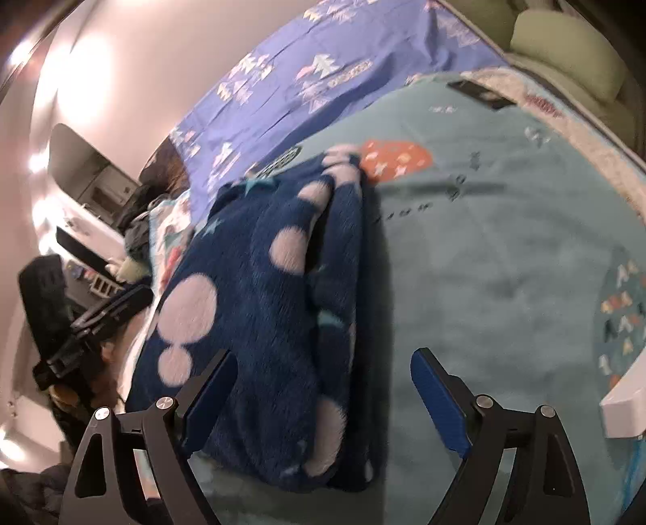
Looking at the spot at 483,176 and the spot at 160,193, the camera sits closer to the spot at 483,176.
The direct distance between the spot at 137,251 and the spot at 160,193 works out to 39.7 cm.
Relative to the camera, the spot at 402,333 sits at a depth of 15.6 cm.
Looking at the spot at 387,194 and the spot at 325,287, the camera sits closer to the spot at 325,287.
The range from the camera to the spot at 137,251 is 112.7 cm.
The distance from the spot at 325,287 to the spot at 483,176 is 18.6 cm.
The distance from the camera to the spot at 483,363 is 12.2 cm.
